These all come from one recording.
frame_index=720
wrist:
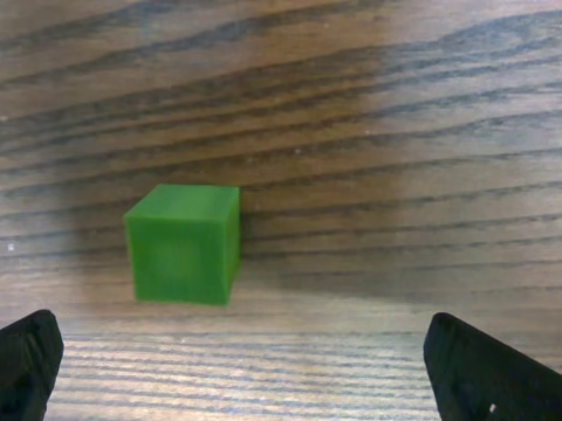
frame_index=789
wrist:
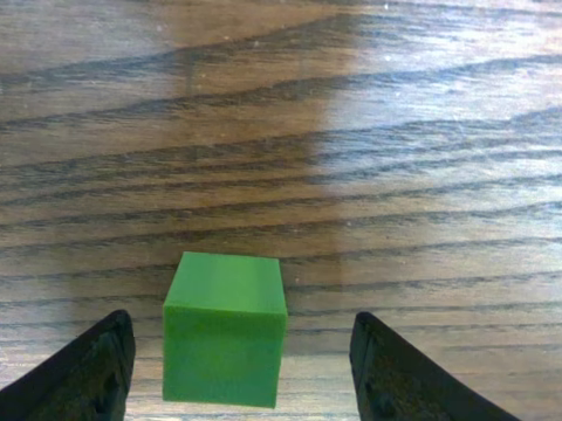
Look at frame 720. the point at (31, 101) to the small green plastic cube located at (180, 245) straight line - 0.065 m
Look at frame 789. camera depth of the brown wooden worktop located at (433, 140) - 0.096 m
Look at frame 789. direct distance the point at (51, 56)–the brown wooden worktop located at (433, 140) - 0.092 m
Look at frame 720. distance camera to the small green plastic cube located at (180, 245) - 0.095 m
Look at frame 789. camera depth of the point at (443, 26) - 0.088 m
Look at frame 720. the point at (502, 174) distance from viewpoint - 0.112 m
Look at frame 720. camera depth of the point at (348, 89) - 0.105 m
